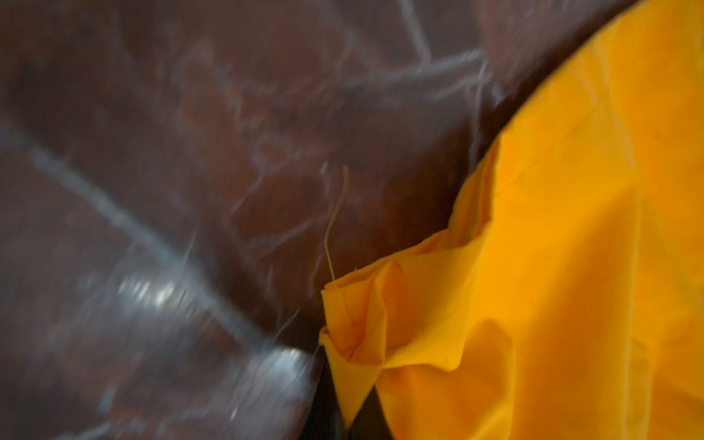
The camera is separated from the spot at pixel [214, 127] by 70 millimetres.
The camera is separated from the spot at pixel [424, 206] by 99 millimetres.
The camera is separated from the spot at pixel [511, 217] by 111 millimetres.
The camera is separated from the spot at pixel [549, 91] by 100 millimetres.
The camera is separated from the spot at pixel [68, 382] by 73 millimetres.
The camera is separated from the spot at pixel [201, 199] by 73 millimetres.
